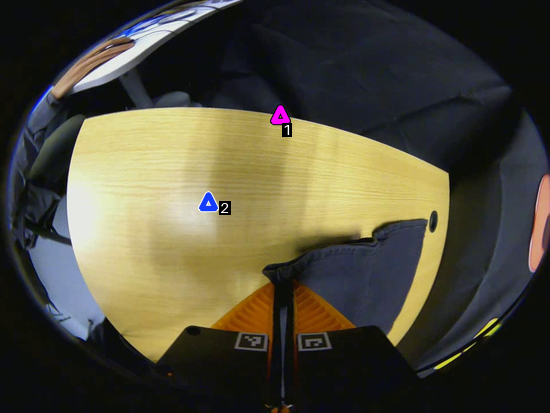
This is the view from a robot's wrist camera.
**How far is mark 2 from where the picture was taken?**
Approximately 17.9 cm.

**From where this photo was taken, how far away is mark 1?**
Mark 1 sits about 77.5 cm away.

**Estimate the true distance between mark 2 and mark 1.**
Roughly 77.7 cm.

